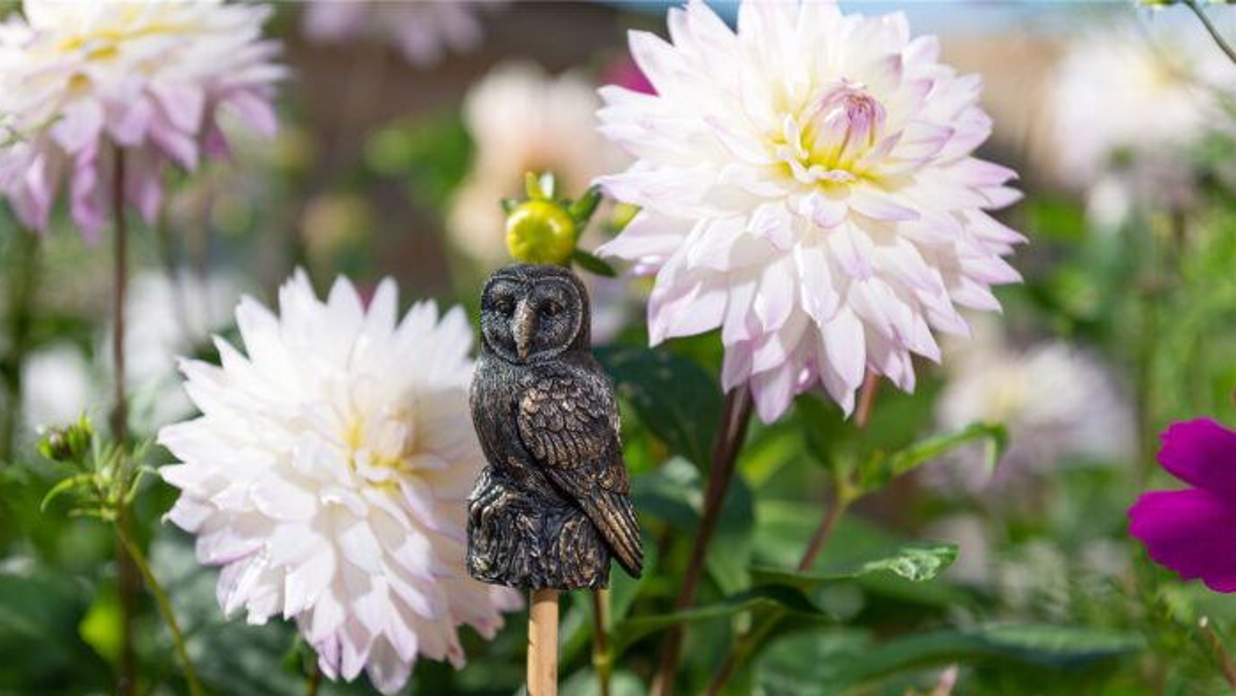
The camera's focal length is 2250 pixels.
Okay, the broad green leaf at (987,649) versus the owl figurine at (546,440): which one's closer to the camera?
The owl figurine.

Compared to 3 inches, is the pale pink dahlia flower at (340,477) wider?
Yep.

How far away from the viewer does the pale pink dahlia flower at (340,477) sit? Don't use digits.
Twenty-four inches.

